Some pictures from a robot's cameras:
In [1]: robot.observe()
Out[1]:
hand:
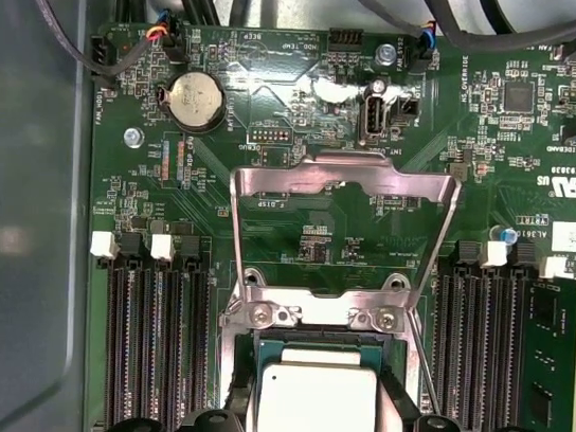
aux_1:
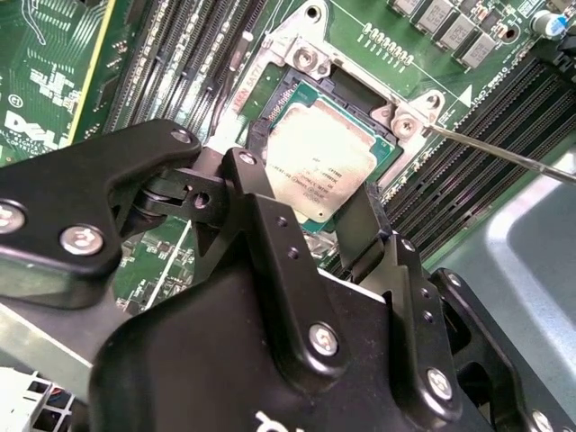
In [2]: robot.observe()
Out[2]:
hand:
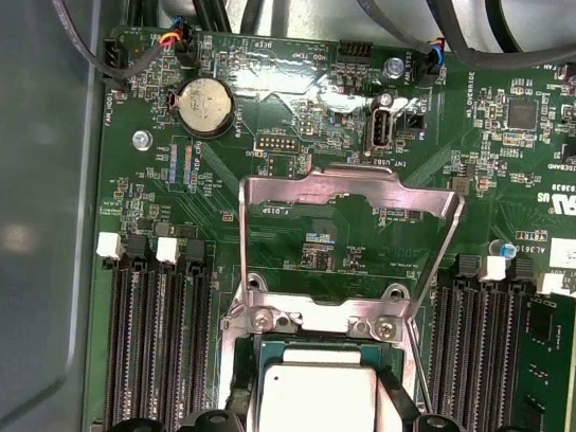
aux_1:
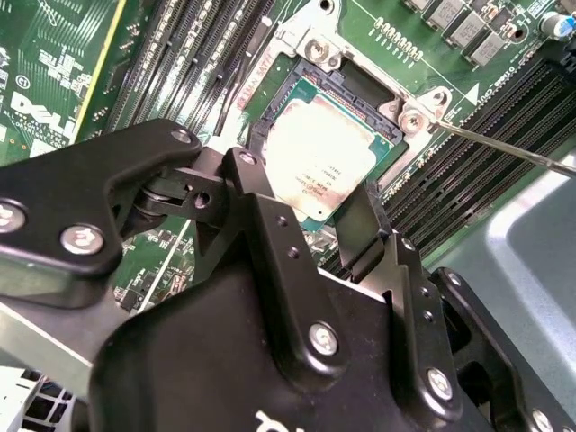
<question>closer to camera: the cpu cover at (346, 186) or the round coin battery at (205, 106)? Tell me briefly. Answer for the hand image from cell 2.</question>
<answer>The cpu cover is closest.</answer>
